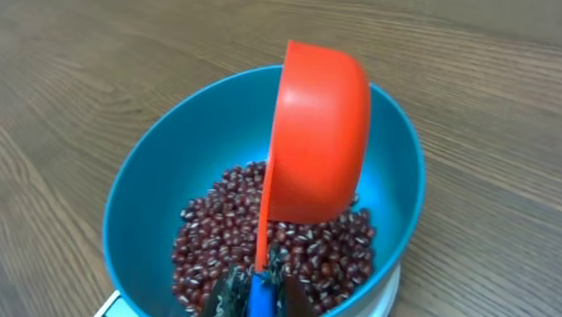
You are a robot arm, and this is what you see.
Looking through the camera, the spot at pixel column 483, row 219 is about 278 mm away.
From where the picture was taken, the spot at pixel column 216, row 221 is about 258 mm away.
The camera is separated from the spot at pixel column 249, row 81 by 270 mm.
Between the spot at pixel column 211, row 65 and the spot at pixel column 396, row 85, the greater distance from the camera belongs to the spot at pixel column 211, row 65.
